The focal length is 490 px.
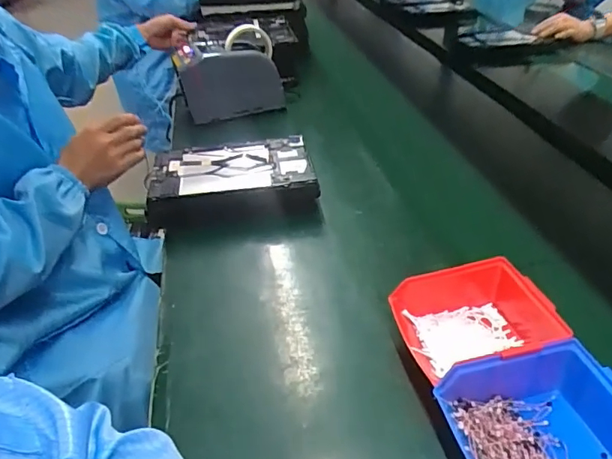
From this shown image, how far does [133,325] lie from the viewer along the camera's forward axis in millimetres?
767

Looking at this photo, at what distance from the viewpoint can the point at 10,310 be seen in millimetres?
659

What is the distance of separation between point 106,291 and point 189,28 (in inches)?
27.78

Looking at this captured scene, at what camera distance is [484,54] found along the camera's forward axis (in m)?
1.40

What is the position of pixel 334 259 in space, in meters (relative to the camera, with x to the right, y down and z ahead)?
(0.038, 0.041, 0.662)

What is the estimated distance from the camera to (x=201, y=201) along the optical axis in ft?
2.31

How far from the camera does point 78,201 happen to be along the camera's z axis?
2.180 ft

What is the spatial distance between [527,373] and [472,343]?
0.08 meters

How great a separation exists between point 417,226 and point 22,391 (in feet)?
1.67

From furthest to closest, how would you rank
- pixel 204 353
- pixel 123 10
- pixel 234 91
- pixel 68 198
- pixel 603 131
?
pixel 123 10 → pixel 603 131 → pixel 234 91 → pixel 68 198 → pixel 204 353

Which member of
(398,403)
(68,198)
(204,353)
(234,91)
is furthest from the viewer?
(234,91)

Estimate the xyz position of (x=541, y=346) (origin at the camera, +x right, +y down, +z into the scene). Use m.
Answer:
(0.206, 0.103, 0.426)

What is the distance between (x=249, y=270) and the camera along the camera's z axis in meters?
0.65

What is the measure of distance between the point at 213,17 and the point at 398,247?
0.89 m

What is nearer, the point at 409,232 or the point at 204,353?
the point at 204,353

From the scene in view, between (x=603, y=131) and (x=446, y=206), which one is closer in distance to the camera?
(x=446, y=206)

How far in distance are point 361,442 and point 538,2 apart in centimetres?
177.0

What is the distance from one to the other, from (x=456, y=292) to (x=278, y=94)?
2.097 feet

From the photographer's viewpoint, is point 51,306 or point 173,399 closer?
point 173,399

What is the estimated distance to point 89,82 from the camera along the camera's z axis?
1.02 meters

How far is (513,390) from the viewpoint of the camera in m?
0.45

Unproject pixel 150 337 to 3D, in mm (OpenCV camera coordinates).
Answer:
(-243, 168, 761)

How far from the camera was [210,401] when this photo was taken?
48.8cm
